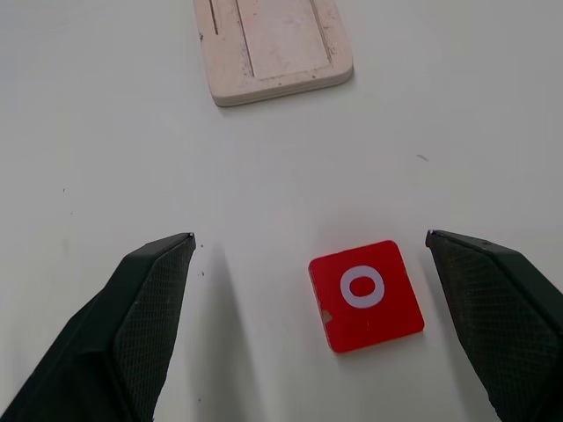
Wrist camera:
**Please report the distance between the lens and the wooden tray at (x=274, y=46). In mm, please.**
167

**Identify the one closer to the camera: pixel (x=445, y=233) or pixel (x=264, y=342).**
pixel (x=445, y=233)

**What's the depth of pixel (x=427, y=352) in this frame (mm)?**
118

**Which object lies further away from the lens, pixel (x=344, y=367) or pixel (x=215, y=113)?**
pixel (x=215, y=113)

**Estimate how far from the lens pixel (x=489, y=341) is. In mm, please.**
74

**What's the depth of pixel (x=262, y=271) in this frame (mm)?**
135

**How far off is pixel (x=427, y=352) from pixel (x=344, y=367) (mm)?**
29

